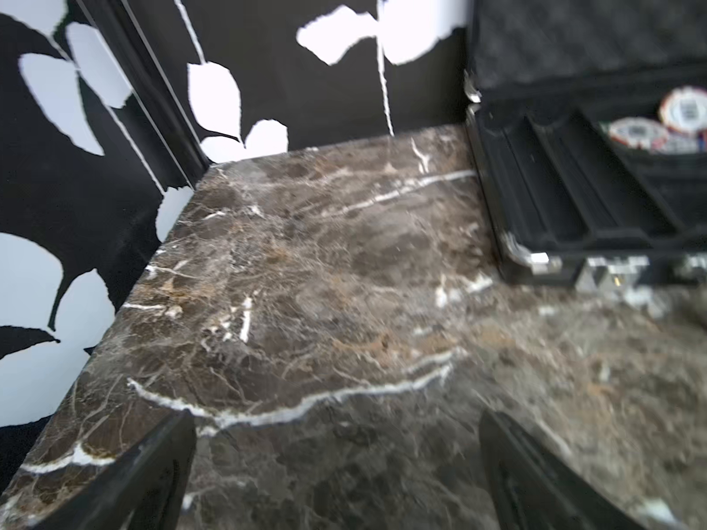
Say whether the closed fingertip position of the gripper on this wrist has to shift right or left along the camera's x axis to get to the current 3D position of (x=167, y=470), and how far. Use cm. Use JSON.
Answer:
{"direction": "left", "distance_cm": 4.6}

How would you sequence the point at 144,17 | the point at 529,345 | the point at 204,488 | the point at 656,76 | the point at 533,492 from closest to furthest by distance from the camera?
the point at 533,492 < the point at 204,488 < the point at 529,345 < the point at 656,76 < the point at 144,17

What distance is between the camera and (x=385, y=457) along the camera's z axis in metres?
0.16

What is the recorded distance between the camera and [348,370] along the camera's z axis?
19.1 cm

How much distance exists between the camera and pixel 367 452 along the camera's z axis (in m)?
0.16

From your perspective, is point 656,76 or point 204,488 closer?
point 204,488

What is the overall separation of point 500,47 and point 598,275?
0.758 feet

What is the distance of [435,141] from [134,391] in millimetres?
363

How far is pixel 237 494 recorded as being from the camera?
156mm

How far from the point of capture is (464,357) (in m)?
0.19

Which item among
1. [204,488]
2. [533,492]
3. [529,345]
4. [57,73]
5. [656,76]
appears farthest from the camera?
[656,76]

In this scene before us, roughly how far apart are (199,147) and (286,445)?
1.333 ft

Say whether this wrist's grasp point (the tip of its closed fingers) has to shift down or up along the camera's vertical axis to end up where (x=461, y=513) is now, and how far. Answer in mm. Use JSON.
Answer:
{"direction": "down", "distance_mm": 57}

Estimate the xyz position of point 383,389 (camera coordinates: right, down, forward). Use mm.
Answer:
(17, 69, 180)

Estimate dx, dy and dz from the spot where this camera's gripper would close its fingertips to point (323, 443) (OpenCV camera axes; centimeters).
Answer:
(-1.1, 4.4, 7.0)

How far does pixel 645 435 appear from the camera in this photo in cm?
15.1

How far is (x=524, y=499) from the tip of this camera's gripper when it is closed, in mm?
54

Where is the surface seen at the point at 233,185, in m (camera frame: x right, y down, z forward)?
(-0.154, -0.095, 0.366)

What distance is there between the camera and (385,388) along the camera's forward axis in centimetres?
18.1

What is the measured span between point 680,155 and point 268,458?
36.9 cm

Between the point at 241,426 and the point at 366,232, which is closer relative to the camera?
the point at 241,426

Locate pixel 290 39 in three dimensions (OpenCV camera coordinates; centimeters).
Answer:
(-7.3, -24.3, 33.2)

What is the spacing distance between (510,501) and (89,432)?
24.3 cm

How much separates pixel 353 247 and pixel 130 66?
34.1 cm

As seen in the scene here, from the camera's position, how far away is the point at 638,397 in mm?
161

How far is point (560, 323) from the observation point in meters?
0.19

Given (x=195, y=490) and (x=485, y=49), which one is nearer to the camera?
(x=195, y=490)
